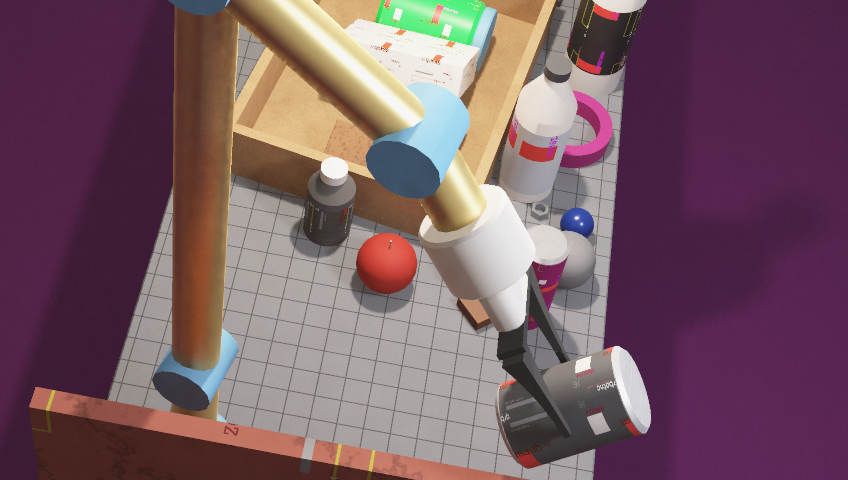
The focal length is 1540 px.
Query: distance from camera to pixel column 635, row 74? Answer in m. No need to be exact. Number only.
Result: 3.0
Query: The box at column 418, row 55 — depth? Answer in m. No need to be exact. Number only.
Result: 1.8
Query: With pixel column 319, row 62 as zero, what's the depth of the bottle at column 538, row 133? Answer in m. No need to be exact. Number only.
Result: 0.7
Query: Pixel column 202, row 162 is how far from the camera? Answer in m. No need to be exact. Number only.
Result: 1.2
Query: Depth estimate for the can at column 585, row 403, please. Answer in m. No need to be exact. Number only.
Result: 1.2
